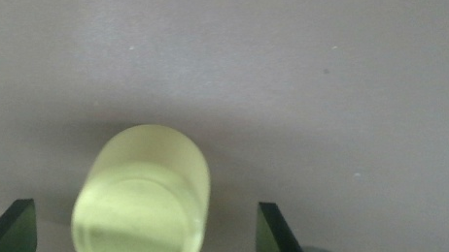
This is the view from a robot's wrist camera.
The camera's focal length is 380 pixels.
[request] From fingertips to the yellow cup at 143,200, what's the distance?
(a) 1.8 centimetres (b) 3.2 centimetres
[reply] a
